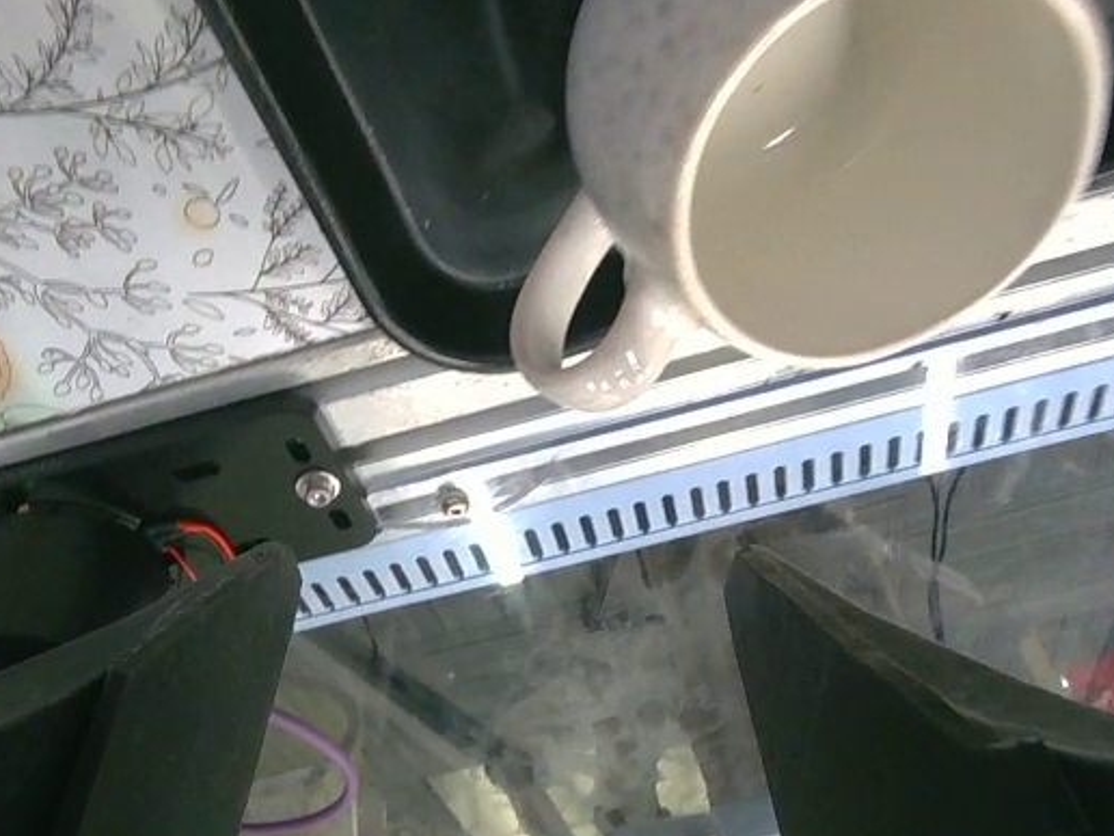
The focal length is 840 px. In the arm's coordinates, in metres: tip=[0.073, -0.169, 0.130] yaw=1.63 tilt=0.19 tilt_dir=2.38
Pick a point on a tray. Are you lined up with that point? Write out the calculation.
Tray: pixel (398, 50)
Where the gripper would land: (456, 225)
Offset right in the picture ~ -0.011 m
Offset up in the picture ~ 0.048 m
Picture right, in the arm's axes = (cos(yaw), sin(yaw)) = (cos(1.63), sin(1.63)) = (-0.059, 0.998)
Picture up, in the arm's axes = (-sin(yaw), cos(yaw)) = (-0.998, -0.059)
Move = offset right * picture right + offset up * picture up = -0.011 * (-0.059, 0.998) + 0.048 * (-0.998, -0.059) = (-0.047, -0.014) m
Goal = tip + move = (0.073, -0.169) + (-0.047, -0.014) = (0.026, -0.183) m
Distance to move = sqrt((-0.047)**2 + (-0.014)**2) = 0.049 m
Lined up (within 0.02 m)? 0.049 >= 0.02, so no
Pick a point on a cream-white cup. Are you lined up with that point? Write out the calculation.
Cream-white cup: pixel (834, 126)
Where the gripper would land: (456, 225)
Offset right in the picture ~ 0.087 m
Offset up in the picture ~ 0.040 m
Picture right, in the arm's axes = (cos(yaw), sin(yaw)) = (cos(1.63), sin(1.63)) = (-0.059, 0.998)
Picture up, in the arm's axes = (-sin(yaw), cos(yaw)) = (-0.998, -0.059)
Move = offset right * picture right + offset up * picture up = 0.087 * (-0.059, 0.998) + 0.040 * (-0.998, -0.059) = (-0.045, 0.084) m
Goal = tip + move = (0.073, -0.169) + (-0.045, 0.084) = (0.028, -0.085) m
Distance to move = sqrt((-0.045)**2 + 0.084**2) = 0.095 m
Lined up (within 0.02 m)? 0.095 >= 0.02, so no
